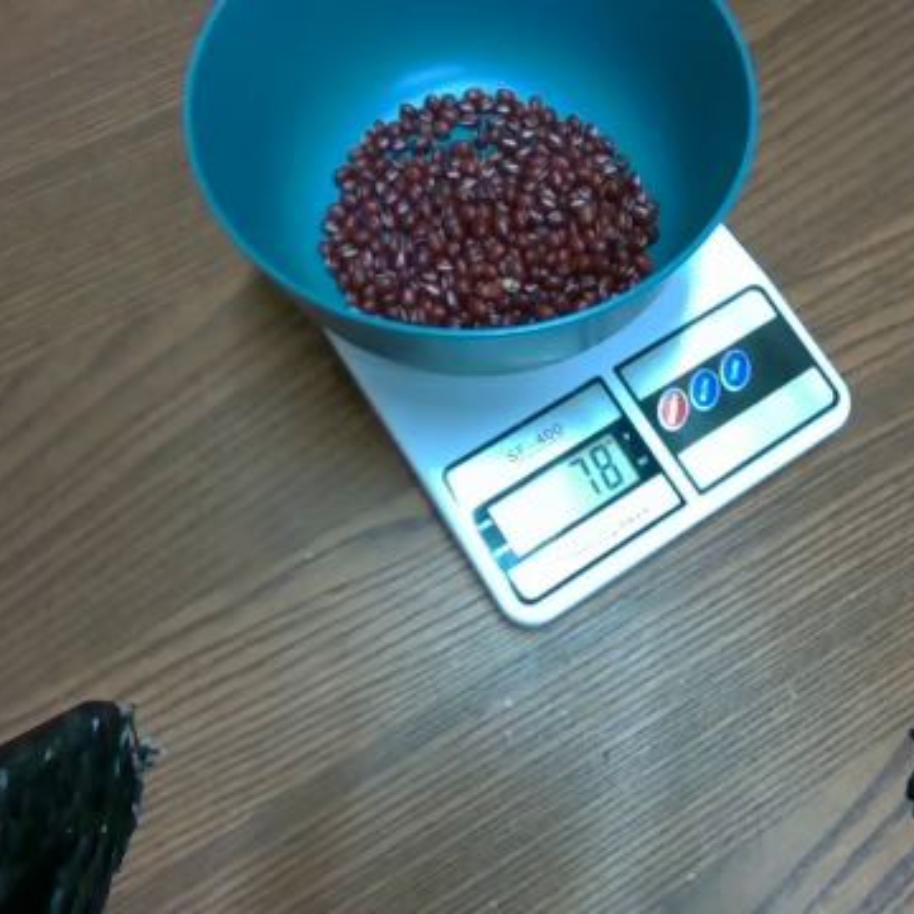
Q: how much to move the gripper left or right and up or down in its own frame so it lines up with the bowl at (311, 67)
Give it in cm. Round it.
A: left: 8 cm; up: 7 cm
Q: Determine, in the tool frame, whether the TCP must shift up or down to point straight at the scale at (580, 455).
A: down
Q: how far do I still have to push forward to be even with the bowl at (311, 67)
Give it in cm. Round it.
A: roughly 24 cm
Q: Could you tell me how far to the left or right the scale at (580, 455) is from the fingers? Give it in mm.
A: right: 14 mm
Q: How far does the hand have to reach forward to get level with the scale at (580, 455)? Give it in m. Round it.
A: roughly 0.19 m
